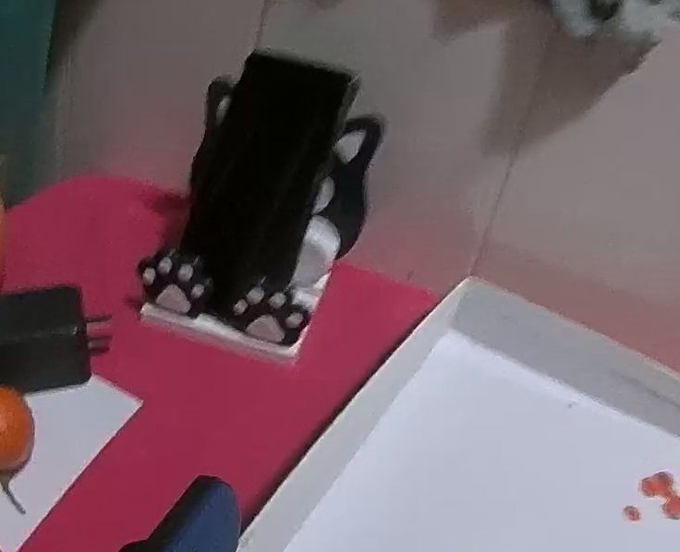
Identify the one closer to the camera: the surface at x=270, y=335 or the surface at x=93, y=244.
=> The surface at x=270, y=335
Is it the surface at x=524, y=347 or the surface at x=441, y=450 that's closer to the camera?
=> The surface at x=441, y=450
Looking at this photo, what's the depth of the shallow white tray at x=612, y=375 (inches)?
=> 13.0 inches
Do you think the surface at x=150, y=97 or the surface at x=493, y=297 is closer to the camera?
=> The surface at x=493, y=297
